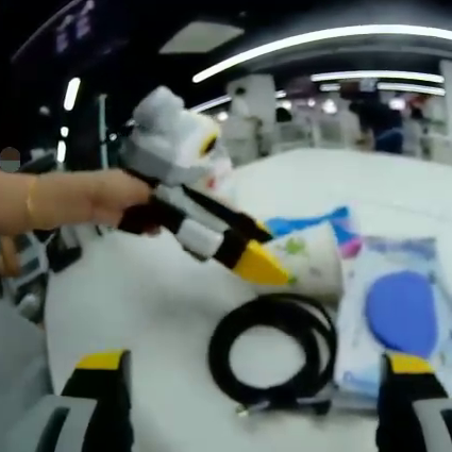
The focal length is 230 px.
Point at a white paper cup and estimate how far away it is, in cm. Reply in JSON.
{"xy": [308, 253], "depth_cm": 19.5}
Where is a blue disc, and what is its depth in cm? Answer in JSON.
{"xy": [401, 315], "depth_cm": 16.2}
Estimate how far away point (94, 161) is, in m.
0.502
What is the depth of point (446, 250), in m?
0.230
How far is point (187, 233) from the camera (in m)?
0.162
